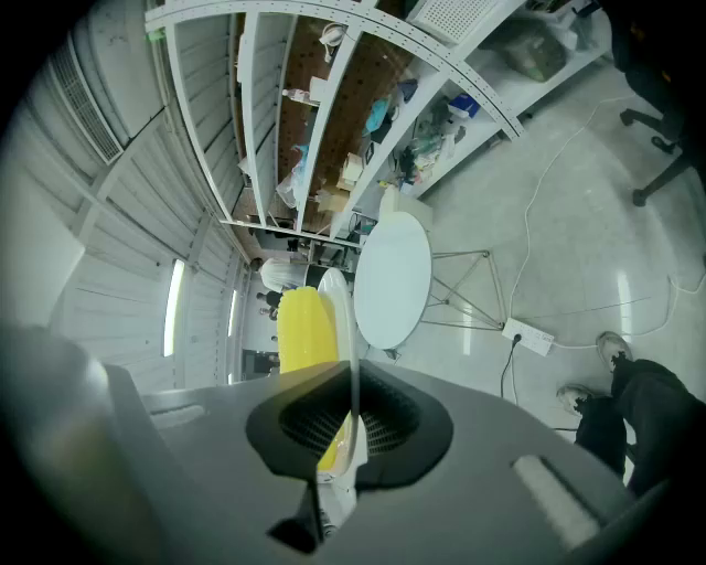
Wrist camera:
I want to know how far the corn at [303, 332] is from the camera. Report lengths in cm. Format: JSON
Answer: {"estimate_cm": 12}
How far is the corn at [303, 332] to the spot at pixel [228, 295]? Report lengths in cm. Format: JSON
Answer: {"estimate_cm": 495}
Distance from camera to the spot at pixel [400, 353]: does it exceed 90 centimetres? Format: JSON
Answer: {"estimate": true}
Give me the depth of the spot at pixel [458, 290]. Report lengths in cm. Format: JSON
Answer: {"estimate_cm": 92}
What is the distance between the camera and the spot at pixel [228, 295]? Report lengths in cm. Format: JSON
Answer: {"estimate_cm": 378}
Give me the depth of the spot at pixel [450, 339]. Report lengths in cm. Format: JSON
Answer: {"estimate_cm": 92}
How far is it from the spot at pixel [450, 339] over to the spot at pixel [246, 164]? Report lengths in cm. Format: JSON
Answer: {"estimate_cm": 211}
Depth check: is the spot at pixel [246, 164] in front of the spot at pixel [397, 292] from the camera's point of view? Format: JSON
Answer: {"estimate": false}
